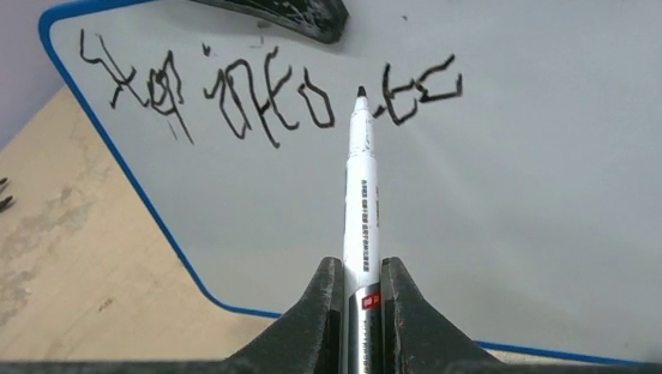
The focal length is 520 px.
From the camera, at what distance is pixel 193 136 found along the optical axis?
0.255m

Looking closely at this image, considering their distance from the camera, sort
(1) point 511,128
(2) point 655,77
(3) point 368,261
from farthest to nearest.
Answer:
(1) point 511,128
(2) point 655,77
(3) point 368,261

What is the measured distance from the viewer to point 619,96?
0.531ft

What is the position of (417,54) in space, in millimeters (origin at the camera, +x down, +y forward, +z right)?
(-46, 183, 31)

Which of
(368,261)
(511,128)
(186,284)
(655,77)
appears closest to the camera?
(368,261)

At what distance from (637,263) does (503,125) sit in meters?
0.082

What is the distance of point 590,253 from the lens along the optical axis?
205 mm

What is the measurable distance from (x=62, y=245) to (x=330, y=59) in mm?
416

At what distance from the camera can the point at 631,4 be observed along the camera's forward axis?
5.71 inches

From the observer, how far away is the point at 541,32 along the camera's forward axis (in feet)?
0.525

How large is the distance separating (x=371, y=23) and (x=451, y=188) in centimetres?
7.5

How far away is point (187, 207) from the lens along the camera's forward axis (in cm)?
29.3

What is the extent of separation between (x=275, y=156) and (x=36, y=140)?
1.751 ft

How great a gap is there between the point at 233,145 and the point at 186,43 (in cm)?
5.0

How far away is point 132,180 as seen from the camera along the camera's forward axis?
29.7cm

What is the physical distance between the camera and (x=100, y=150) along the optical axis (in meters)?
0.586

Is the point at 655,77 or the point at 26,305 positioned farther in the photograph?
the point at 26,305

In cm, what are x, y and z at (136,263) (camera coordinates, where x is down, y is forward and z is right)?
(6.5, 45.4, -16.6)

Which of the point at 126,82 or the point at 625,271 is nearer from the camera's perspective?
the point at 625,271

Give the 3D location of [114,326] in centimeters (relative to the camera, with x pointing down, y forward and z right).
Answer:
(11.1, 41.9, -17.1)

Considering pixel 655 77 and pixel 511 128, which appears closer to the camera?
pixel 655 77

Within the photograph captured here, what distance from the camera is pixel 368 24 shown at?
184 mm

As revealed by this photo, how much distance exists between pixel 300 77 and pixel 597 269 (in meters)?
0.146
